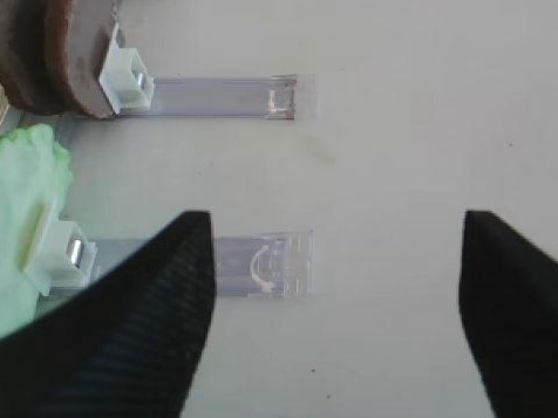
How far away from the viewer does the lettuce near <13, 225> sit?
27.8 cm
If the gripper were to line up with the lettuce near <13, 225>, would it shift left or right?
Left
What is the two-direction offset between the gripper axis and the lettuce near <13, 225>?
Left 15.5 cm; down 7.7 cm
